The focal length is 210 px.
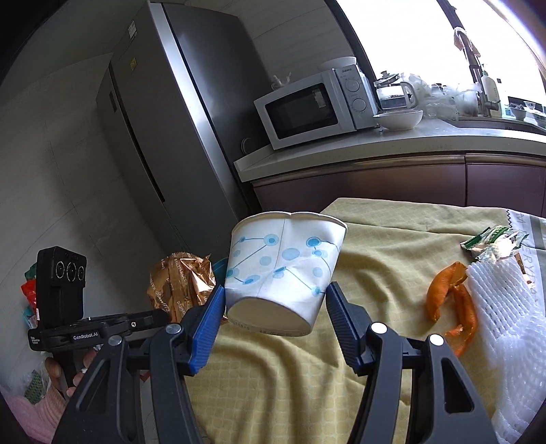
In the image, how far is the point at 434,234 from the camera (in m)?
0.235

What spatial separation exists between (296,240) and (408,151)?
1.591 ft

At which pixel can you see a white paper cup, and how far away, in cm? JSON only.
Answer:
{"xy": [285, 263], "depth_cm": 12.1}

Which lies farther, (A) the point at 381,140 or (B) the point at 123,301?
(B) the point at 123,301

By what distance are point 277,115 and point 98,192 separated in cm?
122.4

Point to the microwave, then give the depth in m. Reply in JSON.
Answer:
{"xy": [314, 106], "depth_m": 0.646}

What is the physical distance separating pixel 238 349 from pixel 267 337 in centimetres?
3.7

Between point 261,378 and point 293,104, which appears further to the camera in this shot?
point 293,104

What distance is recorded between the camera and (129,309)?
116.8 cm

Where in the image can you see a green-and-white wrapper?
(494,244)

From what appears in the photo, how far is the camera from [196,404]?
15.9 centimetres

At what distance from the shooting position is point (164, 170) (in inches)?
32.79

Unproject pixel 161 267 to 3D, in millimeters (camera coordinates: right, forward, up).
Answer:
(-126, 206, -34)

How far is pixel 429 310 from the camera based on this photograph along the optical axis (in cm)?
15.2

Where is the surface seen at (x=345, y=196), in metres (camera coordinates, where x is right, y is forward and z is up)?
(0.212, 0.597, 0.122)

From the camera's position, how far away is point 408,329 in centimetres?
15.5

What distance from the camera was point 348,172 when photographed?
1.804 feet

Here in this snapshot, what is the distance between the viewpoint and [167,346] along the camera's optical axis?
0.063 m

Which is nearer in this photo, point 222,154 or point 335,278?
point 335,278

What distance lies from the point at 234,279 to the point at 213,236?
0.849 metres
